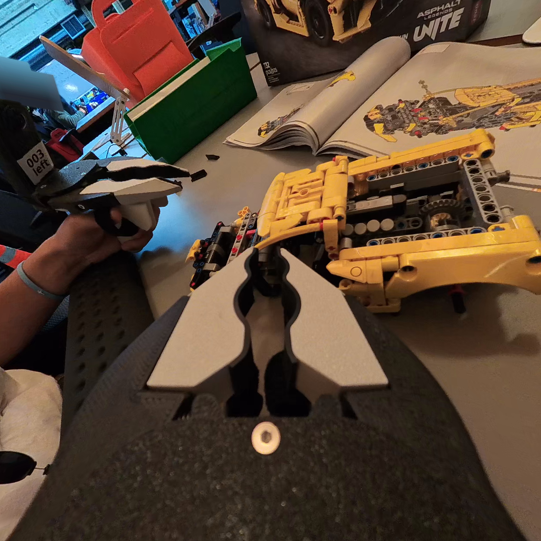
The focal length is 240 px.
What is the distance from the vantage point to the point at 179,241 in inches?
12.99

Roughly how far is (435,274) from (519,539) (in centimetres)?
10.0

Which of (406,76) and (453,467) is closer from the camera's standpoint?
(453,467)

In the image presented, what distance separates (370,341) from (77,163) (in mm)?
375

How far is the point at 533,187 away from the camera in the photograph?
0.543 ft

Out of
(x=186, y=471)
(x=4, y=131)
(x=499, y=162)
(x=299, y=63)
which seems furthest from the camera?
(x=299, y=63)

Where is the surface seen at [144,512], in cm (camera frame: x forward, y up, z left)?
(3.9, -4.1, 2.1)

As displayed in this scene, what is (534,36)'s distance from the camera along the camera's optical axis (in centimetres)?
25.7

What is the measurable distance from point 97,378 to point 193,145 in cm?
50.7

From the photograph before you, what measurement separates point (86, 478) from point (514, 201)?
0.255 metres

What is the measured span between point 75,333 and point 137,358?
0.269 metres

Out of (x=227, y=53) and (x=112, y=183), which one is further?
(x=227, y=53)

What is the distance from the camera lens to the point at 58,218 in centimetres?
88.3

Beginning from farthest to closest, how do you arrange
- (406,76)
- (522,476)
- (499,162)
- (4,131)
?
(406,76), (4,131), (499,162), (522,476)

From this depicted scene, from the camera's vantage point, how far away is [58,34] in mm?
4314

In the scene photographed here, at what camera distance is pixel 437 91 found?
0.258m

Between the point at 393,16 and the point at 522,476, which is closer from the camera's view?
the point at 522,476

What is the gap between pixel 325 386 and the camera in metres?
0.064

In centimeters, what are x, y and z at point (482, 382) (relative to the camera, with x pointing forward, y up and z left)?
(11.9, -5.7, -10.7)

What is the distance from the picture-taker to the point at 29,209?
3.475 feet

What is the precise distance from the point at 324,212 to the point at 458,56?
30.0 centimetres

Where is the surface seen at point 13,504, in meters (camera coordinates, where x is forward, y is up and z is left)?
(0.169, -0.170, 0.186)

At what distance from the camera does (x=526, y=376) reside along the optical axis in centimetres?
11.4
